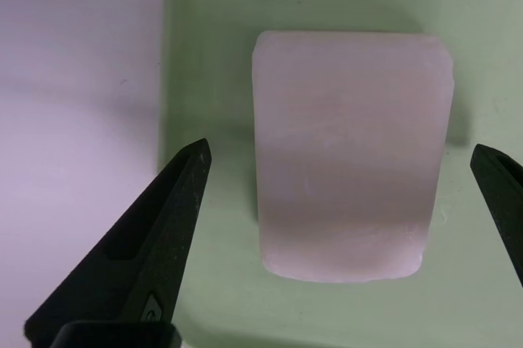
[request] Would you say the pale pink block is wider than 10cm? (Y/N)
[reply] N.
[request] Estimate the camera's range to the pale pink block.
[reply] 10.6cm.
